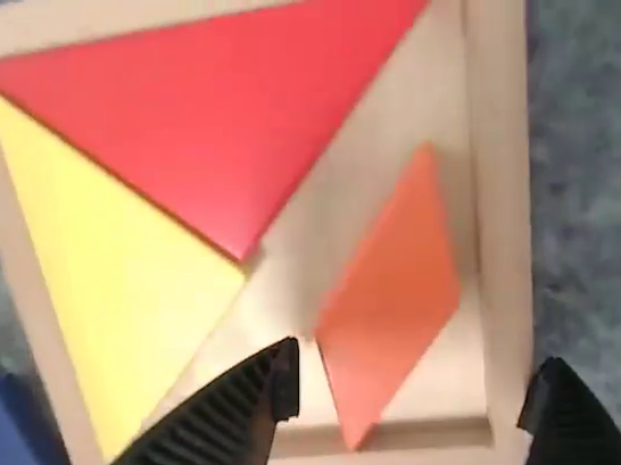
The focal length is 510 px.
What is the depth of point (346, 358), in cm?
12.7
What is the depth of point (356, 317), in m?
0.12
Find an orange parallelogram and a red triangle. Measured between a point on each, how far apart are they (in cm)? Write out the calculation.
Orange parallelogram: pixel (390, 300), depth ≈ 12.1 cm
Red triangle: pixel (222, 125), depth ≈ 11.3 cm
Difference in the image plane ≈ 5.4 cm
Depth difference = 12.1 − 11.3 = 0.8 cm
Distance = √(difference in the image plane² + depth difference²) = √(5.4² + 0.8²) = 5.5 cm
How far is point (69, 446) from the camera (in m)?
0.14
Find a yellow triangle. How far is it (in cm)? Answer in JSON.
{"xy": [107, 260], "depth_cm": 12.5}
